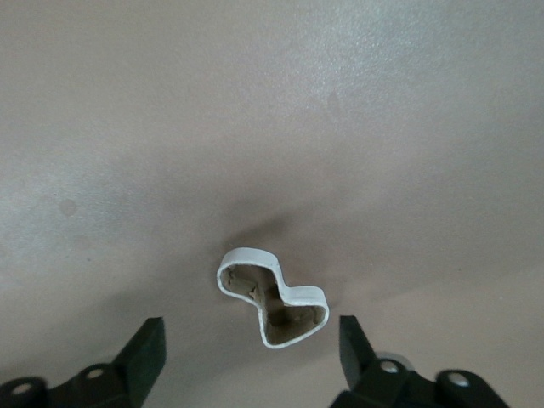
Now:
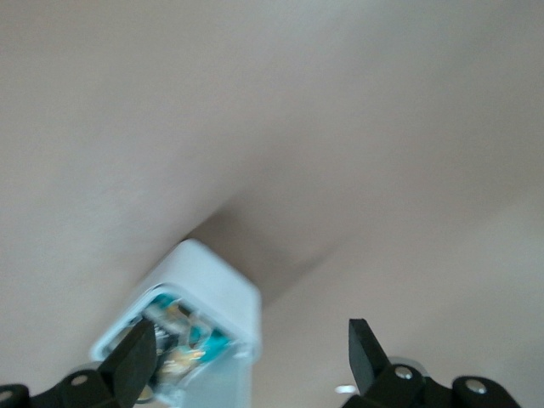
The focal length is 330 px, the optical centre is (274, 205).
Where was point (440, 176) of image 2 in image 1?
out of view
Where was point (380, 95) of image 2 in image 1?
[345, 297]
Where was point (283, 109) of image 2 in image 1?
[140, 254]
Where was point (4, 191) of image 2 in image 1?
out of view
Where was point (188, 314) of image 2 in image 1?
out of view
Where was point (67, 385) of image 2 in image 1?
on the gripper
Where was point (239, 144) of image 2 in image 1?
[29, 286]
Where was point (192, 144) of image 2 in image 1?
out of view
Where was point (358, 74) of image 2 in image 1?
[314, 244]
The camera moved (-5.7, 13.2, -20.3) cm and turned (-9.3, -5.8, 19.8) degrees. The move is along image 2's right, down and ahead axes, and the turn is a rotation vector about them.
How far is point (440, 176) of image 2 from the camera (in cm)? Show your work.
Match in image 1: out of view, so can't triangulate
Depth by eye: about 42.3 cm
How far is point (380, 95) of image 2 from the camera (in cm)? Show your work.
Match in image 1: (345, 297)
Lens distortion: small
Corrected for the turn = (345, 297) rotated by (9.3, 5.8, -19.8) degrees = (396, 209)
Disparity in y = 209 - 95 = 114 px
Pixels from centre = 209 - 205 = 4 px
Depth = (focal length * move down - pixels from centre * move ahead) / disparity = (330 * 13.2 - 4 * (-20.3)) / 114 = (4356 - (-81.2)) / 114 = 4437.2 / 114 = 38.9 cm
